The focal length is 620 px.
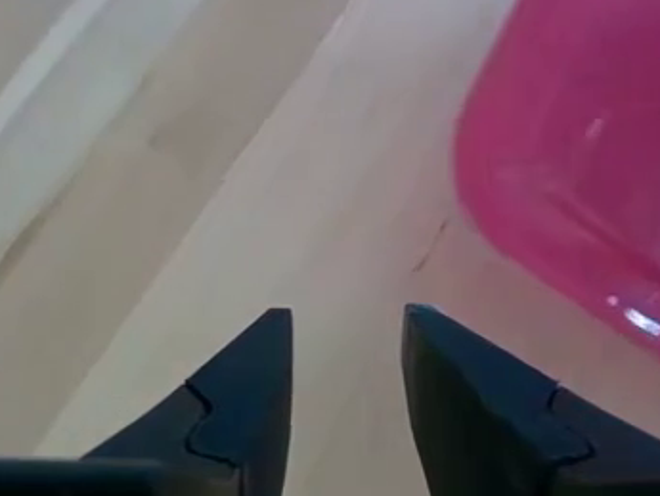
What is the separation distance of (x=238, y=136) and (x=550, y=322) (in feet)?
0.410

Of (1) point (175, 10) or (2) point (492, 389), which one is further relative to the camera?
(1) point (175, 10)

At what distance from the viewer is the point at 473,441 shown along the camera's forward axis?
0.076m

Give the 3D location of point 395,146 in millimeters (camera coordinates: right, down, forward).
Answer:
(23, -36, 224)

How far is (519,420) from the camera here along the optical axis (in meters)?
0.068

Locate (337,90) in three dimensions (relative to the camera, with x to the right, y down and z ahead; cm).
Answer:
(0.2, -5.8, 22.8)

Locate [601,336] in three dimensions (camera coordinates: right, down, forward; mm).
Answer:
(89, 29, 214)

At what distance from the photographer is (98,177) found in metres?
0.220

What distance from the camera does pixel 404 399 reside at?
0.209 meters

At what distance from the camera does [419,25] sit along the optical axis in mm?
232

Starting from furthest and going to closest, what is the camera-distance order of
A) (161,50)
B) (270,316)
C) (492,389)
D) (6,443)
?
(161,50)
(6,443)
(270,316)
(492,389)

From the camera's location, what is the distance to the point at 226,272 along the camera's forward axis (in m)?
0.215

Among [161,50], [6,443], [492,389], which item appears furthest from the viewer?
[161,50]

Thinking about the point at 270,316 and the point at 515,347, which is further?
the point at 515,347

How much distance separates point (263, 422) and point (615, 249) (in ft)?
0.599

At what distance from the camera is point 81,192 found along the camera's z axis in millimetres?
219

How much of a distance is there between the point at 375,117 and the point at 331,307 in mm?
70

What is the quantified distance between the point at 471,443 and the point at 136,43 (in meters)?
0.205

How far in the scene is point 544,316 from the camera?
21.5 cm

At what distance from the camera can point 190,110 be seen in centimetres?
22.5

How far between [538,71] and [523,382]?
0.586 ft

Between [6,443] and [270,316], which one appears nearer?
[270,316]
